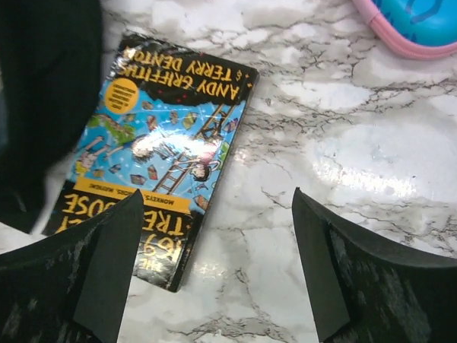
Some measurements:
(1) In the direction the gripper is pointing, how far off is the pink case @ (412, 50)? I need it in inches.
Solution: Around 5.0 in
(2) The comic booklet @ (159, 134) on the left side of the tool?
Solution: Yes
(3) From the jaws, how far left or right is the pink case @ (412, 50)? I need it in inches.
Solution: Right 5.7 in
